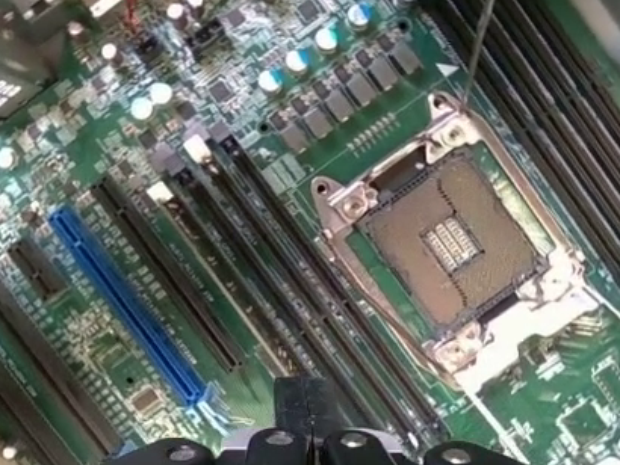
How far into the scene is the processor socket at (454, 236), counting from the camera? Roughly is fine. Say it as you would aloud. twenty-four centimetres
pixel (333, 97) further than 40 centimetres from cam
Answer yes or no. no
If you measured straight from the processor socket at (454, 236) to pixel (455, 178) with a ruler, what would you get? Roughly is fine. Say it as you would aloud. two centimetres
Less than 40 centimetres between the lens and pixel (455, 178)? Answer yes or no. yes
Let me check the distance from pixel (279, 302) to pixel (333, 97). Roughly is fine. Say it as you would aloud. eight centimetres
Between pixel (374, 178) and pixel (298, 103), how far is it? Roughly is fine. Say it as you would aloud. four centimetres
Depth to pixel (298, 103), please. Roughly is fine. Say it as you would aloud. twenty-three centimetres
